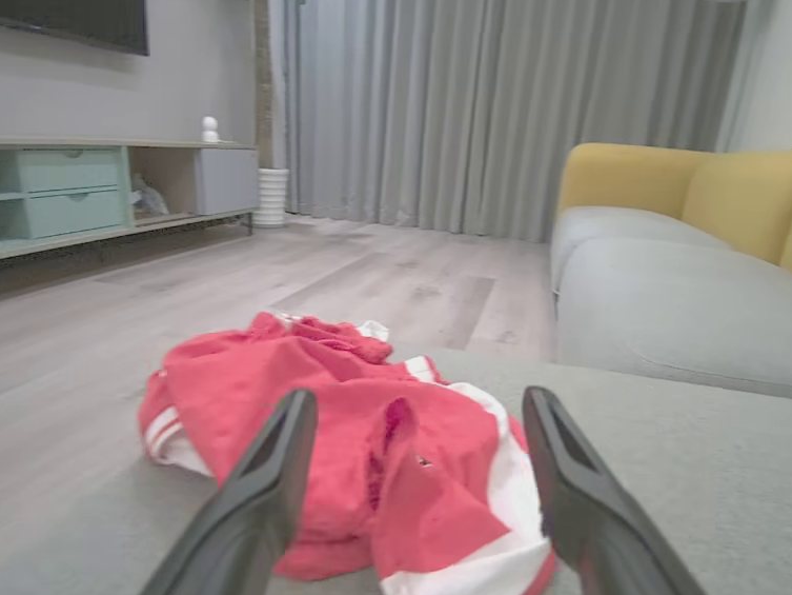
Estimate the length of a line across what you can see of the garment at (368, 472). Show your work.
True size ≈ 24.4 cm
Edges: (177, 346), (543, 589)
Size in the image = sqrt((543 - 177)^2 + (589 - 346)^2) = 439 px
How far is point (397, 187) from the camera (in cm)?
378.5
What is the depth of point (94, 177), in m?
1.876
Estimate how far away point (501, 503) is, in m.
0.285
